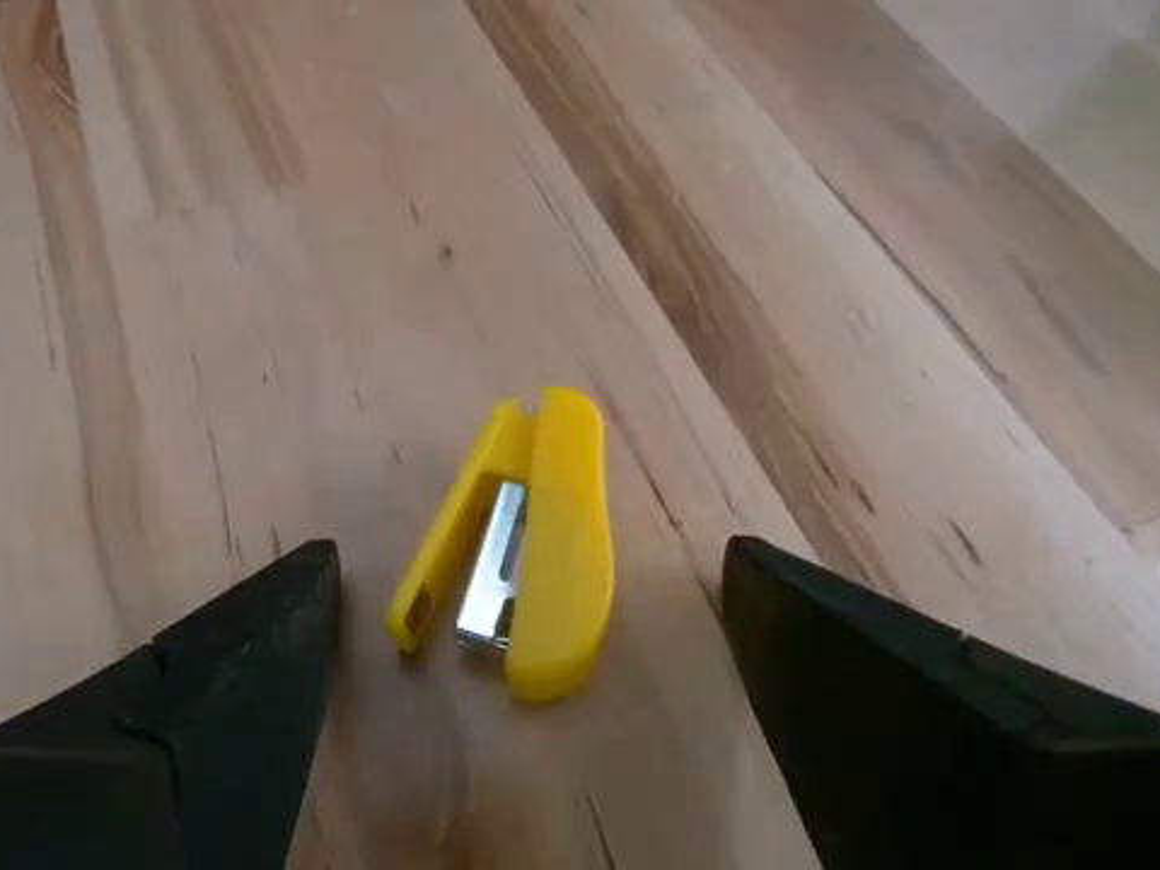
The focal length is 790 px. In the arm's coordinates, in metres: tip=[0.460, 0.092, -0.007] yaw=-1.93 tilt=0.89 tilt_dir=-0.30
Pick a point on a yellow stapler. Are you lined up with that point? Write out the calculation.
Yellow stapler: at (528, 491)
Spot straight below the gripper: (548, 570)
Gap right in the picture ≈ -0.002 m
Gap up in the picture ≈ 0.008 m
Picture right, in the arm's axes = (cos(yaw), sin(yaw)) = (cos(-1.93), sin(-1.93)) = (-0.352, -0.936)
Picture up, in the arm's axes = (-sin(yaw), cos(yaw)) = (0.936, -0.352)
Move = gap right × picture right + gap up × picture up = -0.002 × (-0.352, -0.936) + 0.008 × (0.936, -0.352) = (0.008, -0.001) m
Target = tip + move = (0.460, 0.092) + (0.008, -0.001) = (0.468, 0.091) m
Distance to move = √(0.008² + (-0.001)²) = 0.008 m
Lined up (within 0.02 m)? 0.008 < 0.02, so yes
